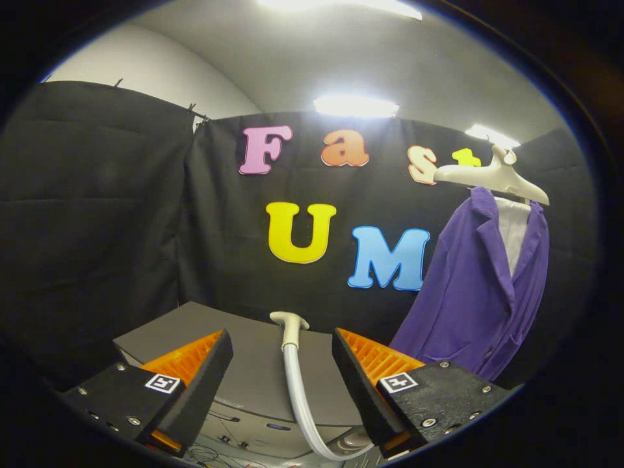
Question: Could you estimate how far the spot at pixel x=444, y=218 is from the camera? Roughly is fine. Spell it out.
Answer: Ninety-one centimetres

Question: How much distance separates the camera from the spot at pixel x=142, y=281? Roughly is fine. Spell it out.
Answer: Seventy-one centimetres

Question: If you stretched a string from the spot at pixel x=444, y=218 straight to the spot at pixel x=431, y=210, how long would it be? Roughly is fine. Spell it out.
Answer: Eight centimetres

